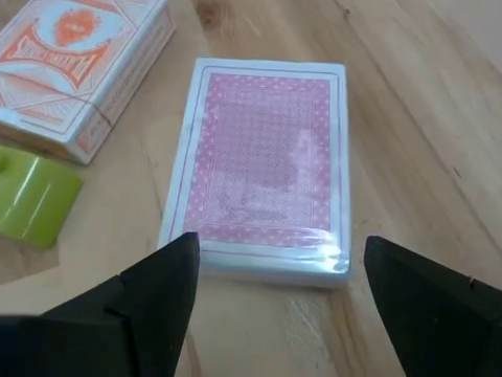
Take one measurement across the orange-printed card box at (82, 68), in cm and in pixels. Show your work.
Actual span: about 6.9 cm
Endpoints: (10, 22), (129, 99)
Span in pixels = sqrt((129 - 10)^2 + (99 - 22)^2) = 142 px
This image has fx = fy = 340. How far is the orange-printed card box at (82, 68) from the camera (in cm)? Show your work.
Depth = focal length * actual span / span in pixels = 340 * 6.9 / 142 = 16.5 cm
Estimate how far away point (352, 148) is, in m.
0.152
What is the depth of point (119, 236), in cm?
13.8
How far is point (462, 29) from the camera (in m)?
0.180
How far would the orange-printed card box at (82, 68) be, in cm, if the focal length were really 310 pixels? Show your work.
Depth = focal length * actual span / span in pixels = 310 * 6.9 / 142 = 15.1 cm
